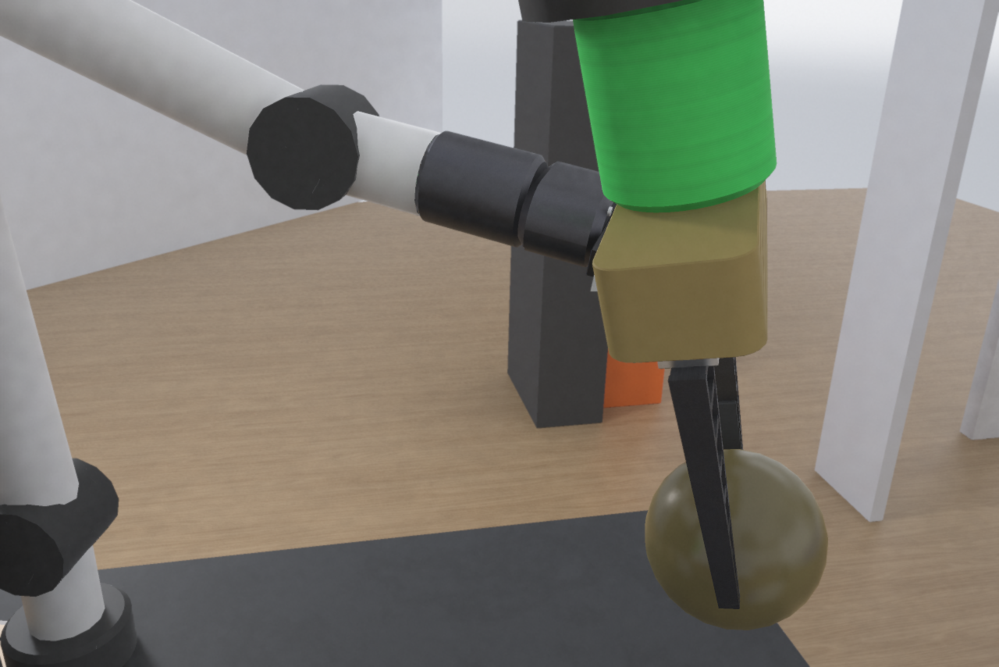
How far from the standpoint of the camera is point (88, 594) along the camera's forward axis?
1.814 feet

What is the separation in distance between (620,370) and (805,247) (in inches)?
84.99

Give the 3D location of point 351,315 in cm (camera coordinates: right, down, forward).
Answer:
(-56.7, -7.0, 323.3)

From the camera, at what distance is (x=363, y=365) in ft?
9.192

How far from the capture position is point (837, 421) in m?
2.124

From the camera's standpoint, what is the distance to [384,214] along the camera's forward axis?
184.38 inches

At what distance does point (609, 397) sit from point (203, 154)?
2.472 m

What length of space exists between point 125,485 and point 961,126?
6.748 feet

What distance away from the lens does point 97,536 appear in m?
0.549

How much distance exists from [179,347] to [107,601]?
2478 mm

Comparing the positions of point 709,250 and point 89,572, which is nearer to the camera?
point 709,250

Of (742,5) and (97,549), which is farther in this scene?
(97,549)

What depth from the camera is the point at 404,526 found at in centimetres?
196.9

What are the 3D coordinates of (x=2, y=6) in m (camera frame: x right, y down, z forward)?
(-0.244, -0.160, 0.414)

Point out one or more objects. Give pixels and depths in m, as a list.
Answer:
- ball (762, 543): 0.288 m

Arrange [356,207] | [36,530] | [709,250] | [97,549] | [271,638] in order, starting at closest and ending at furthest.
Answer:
1. [709,250]
2. [36,530]
3. [271,638]
4. [97,549]
5. [356,207]

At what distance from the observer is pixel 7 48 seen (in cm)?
314.8

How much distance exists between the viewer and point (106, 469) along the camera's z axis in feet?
7.133
